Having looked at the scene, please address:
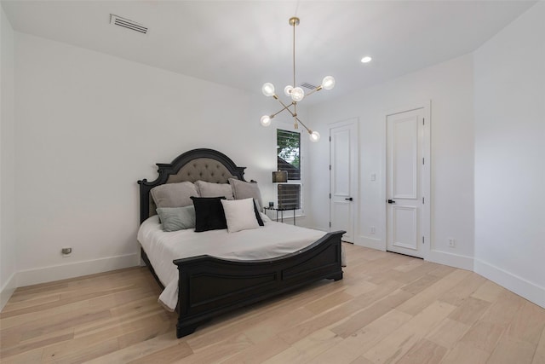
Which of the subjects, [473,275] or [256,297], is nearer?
[256,297]

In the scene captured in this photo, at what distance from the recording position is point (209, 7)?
2342 mm

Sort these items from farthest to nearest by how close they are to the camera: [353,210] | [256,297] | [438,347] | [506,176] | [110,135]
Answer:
[353,210] → [110,135] → [506,176] → [256,297] → [438,347]

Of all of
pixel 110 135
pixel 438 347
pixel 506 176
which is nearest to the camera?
pixel 438 347

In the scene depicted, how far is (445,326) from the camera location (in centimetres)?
194

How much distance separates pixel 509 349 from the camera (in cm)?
168

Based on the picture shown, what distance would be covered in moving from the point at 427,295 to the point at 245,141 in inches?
137

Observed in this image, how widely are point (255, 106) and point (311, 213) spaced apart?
2.56m

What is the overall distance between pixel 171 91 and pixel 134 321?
3.07 m

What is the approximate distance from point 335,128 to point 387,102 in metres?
1.09

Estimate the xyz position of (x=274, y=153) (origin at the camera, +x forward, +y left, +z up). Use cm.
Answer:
(490, -4, 56)

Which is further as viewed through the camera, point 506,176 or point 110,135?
point 110,135

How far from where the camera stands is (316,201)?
5.36m

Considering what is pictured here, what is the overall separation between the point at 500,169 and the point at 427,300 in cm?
173

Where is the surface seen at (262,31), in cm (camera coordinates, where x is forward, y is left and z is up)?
(268, 11, 164)

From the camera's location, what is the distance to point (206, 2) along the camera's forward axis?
229cm

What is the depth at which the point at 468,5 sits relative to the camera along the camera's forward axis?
7.63ft

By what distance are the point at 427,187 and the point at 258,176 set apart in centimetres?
276

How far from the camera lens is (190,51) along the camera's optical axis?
3156mm

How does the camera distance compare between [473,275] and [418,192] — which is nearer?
[473,275]

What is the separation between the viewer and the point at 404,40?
2906 mm

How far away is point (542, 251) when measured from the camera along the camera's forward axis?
7.57ft

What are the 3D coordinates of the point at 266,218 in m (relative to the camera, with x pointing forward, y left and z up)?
(3.57, 0.09, -0.53)
